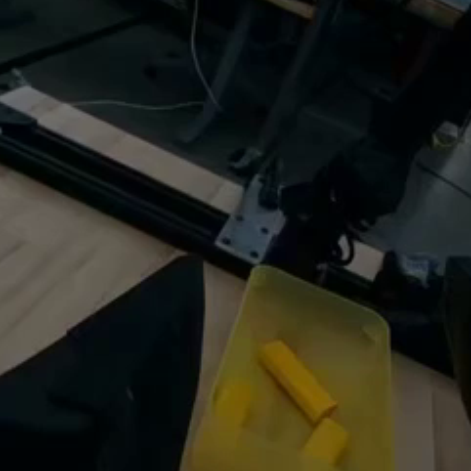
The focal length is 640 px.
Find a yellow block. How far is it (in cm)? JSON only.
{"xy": [276, 356], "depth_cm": 52.1}
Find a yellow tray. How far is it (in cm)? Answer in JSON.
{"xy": [251, 466], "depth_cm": 40.0}
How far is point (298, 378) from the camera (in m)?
0.50
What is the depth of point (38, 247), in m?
0.56
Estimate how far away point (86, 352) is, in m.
0.07
